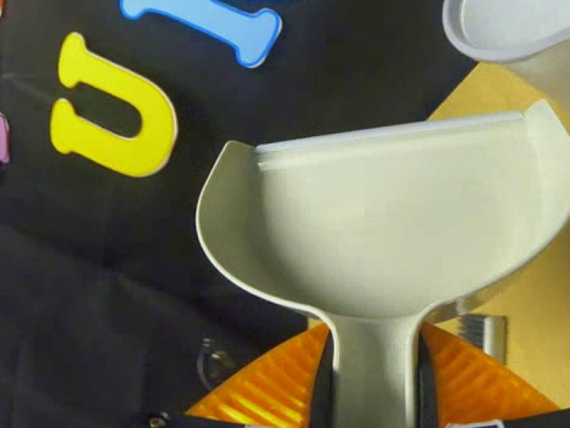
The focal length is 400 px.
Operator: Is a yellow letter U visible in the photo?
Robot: Yes, it is visible.
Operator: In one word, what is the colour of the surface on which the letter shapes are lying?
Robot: Black
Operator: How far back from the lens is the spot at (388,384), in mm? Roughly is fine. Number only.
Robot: 106
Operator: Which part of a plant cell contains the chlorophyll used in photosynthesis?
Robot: The chloroplast
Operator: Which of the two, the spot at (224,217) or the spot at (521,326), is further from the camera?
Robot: spot at (521,326)
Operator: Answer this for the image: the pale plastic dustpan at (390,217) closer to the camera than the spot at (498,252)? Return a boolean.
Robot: False
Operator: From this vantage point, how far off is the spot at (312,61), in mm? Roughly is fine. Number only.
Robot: 548
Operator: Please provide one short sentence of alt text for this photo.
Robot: A gripper with orange fingers holds a pale dustpan near colourful letter shapes.
